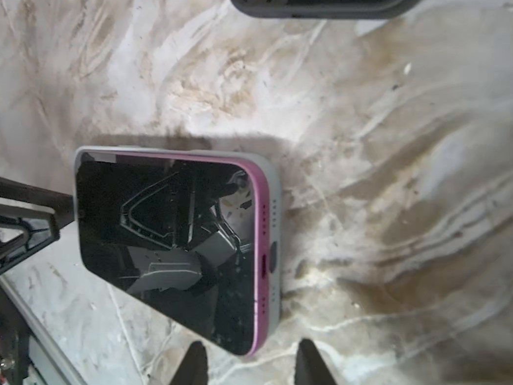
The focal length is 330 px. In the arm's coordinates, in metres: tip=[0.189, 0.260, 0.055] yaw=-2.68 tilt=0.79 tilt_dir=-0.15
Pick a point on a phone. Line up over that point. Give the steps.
Phone: at (177, 213)
Where the gripper would land: (314, 308)
Offset right in the picture ≈ -0.047 m
Offset up in the picture ≈ 0.032 m
Picture right, in the arm's axes = (cos(yaw), sin(yaw)) = (cos(-2.68), sin(-2.68)) = (-0.895, -0.445)
Picture up, in the arm's axes = (-sin(yaw), cos(yaw)) = (0.445, -0.895)
Move = offset right × picture right + offset up × picture up = -0.047 × (-0.895, -0.445) + 0.032 × (0.445, -0.895) = (0.056, -0.008) m
Target = tip + move = (0.189, 0.260) + (0.056, -0.008) = (0.245, 0.252) m
Distance to move = √(0.056² + (-0.008)²) = 0.057 m
Lined up before the move (within 0.02 m)? 0.057 ≥ 0.02, so no
